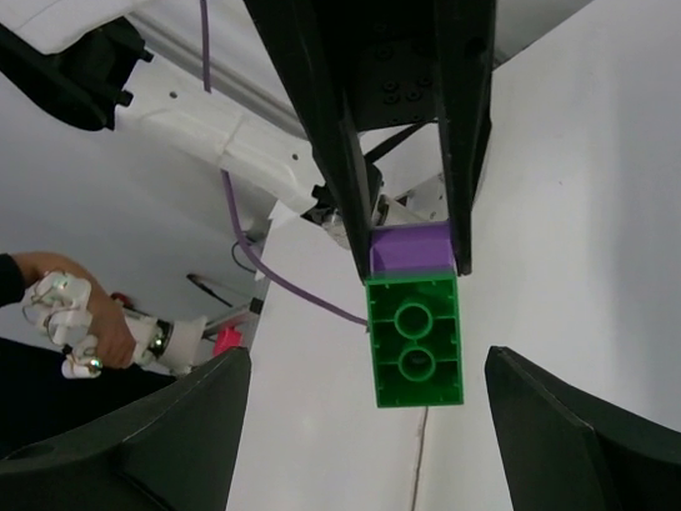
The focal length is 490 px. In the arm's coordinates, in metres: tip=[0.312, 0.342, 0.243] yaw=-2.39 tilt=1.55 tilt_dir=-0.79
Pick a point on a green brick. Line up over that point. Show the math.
Green brick: at (412, 309)
Spot straight below the gripper: (464, 399)
Offset right in the picture: about 0.001 m
Offset up in the picture: about 0.028 m
Picture right, in the arm's axes = (cos(yaw), sin(yaw)) = (cos(-2.39), sin(-2.39)) = (-0.731, -0.683)
Picture up, in the arm's axes = (-sin(yaw), cos(yaw)) = (0.683, -0.731)
Move = offset right * picture right + offset up * picture up = 0.001 * (-0.731, -0.683) + 0.028 * (0.683, -0.731) = (0.018, -0.021) m
New position = tip + move = (0.312, 0.342) + (0.018, -0.021) = (0.330, 0.321) m
Distance to move = sqrt(0.018^2 + (-0.021)^2) = 0.028 m
Lined up before moving (within 0.02 m)? 0.028 >= 0.02, so no
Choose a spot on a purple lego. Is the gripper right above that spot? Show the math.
Purple lego: at (405, 249)
Spot straight below the gripper: (464, 399)
Offset right in the picture: about 0.002 m
Offset up in the picture: about 0.055 m
Picture right, in the arm's axes = (cos(yaw), sin(yaw)) = (cos(-2.39), sin(-2.39)) = (-0.731, -0.683)
Picture up, in the arm's axes = (-sin(yaw), cos(yaw)) = (0.683, -0.731)
Move = offset right * picture right + offset up * picture up = 0.002 * (-0.731, -0.683) + 0.055 * (0.683, -0.731) = (0.036, -0.042) m
New position = tip + move = (0.312, 0.342) + (0.036, -0.042) = (0.348, 0.300) m
Distance to move = sqrt(0.036^2 + (-0.042)^2) = 0.055 m
Lined up (within 0.02 m)? 0.055 >= 0.02, so no
